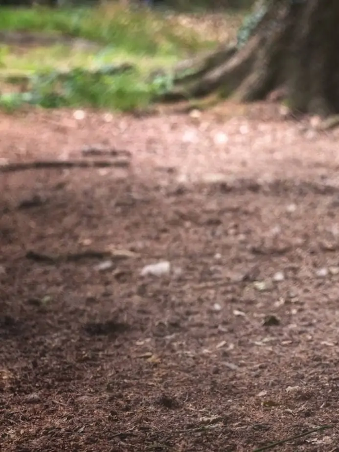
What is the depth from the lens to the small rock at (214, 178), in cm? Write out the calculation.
Edge pixels: (202, 178), (228, 178)
Real size across the line of sight ≈ 33.5 cm
Size in pixels = 228 - 202 = 26 px
Focal length ≈ 1630 px
Depth = focal length · real size / size in pixels = 1630 · 33.5 / 26 = 2100.2 cm
